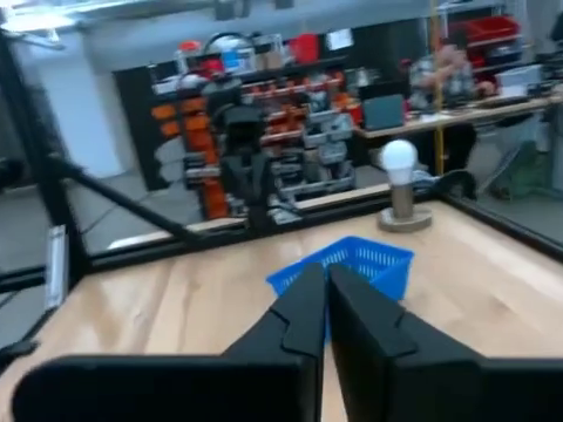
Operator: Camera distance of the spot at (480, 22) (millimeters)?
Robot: approximately 3407 millimeters
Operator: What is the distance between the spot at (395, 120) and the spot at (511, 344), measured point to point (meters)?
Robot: approximately 1.958 meters
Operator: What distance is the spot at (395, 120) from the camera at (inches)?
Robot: approximately 84.9 inches
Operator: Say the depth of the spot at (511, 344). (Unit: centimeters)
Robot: approximately 36.0 centimeters
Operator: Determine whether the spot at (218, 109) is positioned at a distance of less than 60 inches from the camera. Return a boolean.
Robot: true
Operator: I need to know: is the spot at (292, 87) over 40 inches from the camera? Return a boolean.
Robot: true
